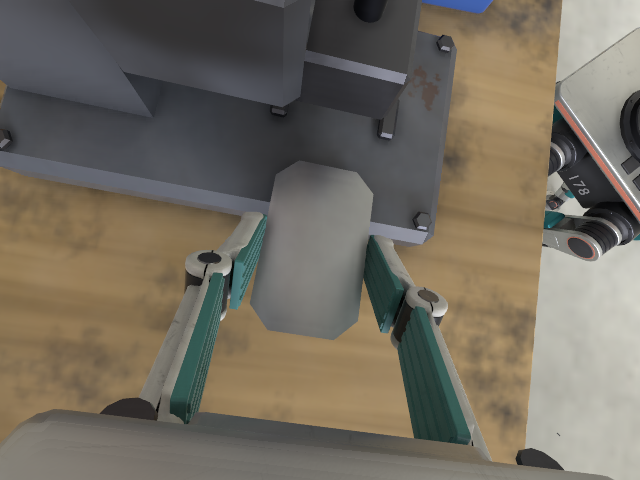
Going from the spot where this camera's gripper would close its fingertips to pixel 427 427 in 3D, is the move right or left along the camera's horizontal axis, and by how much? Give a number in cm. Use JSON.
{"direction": "right", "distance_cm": 3.3}

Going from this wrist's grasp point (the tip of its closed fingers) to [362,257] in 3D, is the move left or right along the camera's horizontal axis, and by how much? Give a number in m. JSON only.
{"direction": "right", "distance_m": 0.027}

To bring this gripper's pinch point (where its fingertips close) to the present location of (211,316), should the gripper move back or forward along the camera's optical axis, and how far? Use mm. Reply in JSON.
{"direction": "back", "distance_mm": 75}

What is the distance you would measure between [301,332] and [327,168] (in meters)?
0.097

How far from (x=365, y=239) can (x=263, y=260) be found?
2.37 inches

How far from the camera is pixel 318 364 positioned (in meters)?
0.253

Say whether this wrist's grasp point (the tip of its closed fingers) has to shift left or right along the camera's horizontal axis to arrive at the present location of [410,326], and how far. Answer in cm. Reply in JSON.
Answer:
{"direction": "right", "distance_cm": 3.8}

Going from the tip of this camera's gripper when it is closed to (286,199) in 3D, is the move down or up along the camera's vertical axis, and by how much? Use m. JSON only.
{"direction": "up", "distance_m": 0.033}

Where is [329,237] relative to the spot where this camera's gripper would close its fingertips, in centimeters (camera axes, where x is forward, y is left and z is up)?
(1.4, -0.8, 1.1)

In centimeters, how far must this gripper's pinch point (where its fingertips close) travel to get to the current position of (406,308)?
5.9

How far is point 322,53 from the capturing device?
140mm

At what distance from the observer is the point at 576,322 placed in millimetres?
1244

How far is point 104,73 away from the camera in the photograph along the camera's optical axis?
0.561ft

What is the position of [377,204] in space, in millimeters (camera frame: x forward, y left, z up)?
(230, -41, 25)

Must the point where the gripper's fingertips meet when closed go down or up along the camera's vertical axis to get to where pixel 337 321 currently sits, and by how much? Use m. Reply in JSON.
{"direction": "down", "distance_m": 0.036}

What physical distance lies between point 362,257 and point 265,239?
0.057m

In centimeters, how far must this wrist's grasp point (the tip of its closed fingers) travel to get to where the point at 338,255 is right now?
1.8

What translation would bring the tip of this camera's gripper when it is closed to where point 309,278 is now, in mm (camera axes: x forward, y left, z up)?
(8, 3, -12)

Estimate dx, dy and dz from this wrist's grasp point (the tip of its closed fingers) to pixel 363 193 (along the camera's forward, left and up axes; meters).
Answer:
(0.023, -0.029, 0.037)

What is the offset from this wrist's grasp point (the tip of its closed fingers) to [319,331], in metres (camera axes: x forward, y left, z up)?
(0.002, -0.002, -0.040)
